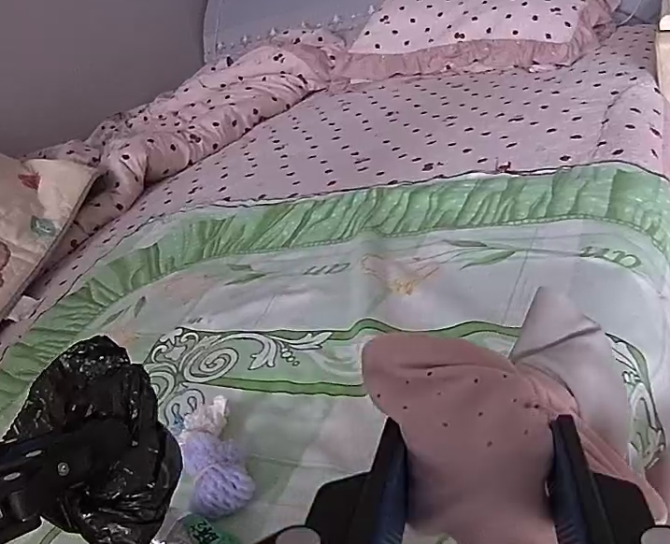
Q: Can you tell how far the surface at (155, 363) is from the camera (metres)? Answer in a sentence.
A: Relative to the camera, the surface at (155, 363) sits at a depth of 0.70 m.
Q: distance from camera to the surface at (110, 217) (metres)? Answer in a sentence.
A: Seen from the camera, the surface at (110, 217) lies at a depth of 1.35 m.
Q: is the surface at (293, 193) more distant from the lens than the surface at (121, 12)
(Y/N)
A: N
Q: What distance is the surface at (297, 155) from the camera at (metres)? Answer in a sentence.
A: The camera sees the surface at (297, 155) at a depth of 1.29 m.
Q: distance from camera to the surface at (220, 141) (metres)? Answer in a sentence.
A: Relative to the camera, the surface at (220, 141) sits at a depth of 1.61 m.
